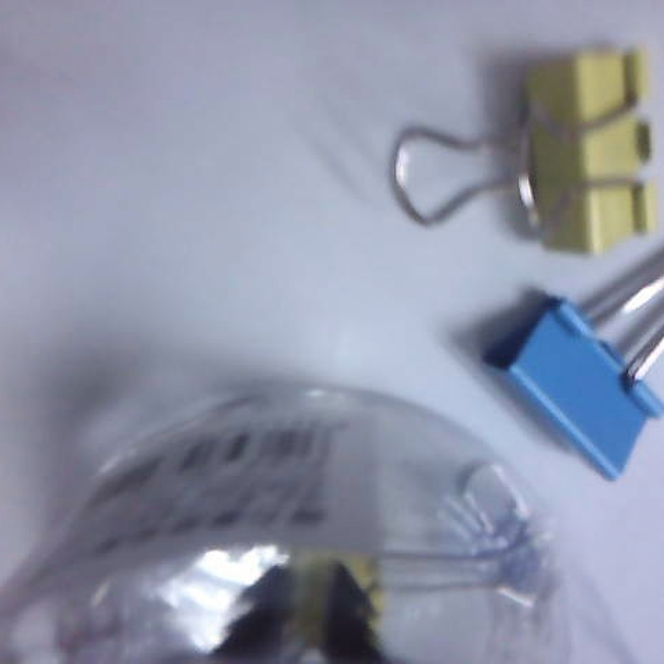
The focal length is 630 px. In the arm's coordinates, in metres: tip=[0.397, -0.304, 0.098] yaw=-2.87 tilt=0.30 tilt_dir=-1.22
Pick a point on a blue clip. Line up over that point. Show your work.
Blue clip: pixel (569, 372)
Where the gripper would land: (322, 531)
Error right in the image ≈ 0.038 m
Error up in the image ≈ 0.032 m
Image right, in the arm's axes = (cos(yaw), sin(yaw)) = (cos(-2.87), sin(-2.87)) = (-0.963, -0.268)
Image up, in the arm's axes = (-sin(yaw), cos(yaw)) = (0.268, -0.963)
Move = error right × image right + error up × image up = 0.038 × (-0.963, -0.268) + 0.032 × (0.268, -0.963) = (-0.028, -0.041) m
Goal = tip + move = (0.397, -0.304) + (-0.028, -0.041) = (0.369, -0.345) m
Length of the move = √((-0.028)² + (-0.041)²) = 0.050 m
Already lined up (within 0.02 m)? 0.050 ≥ 0.02, so no
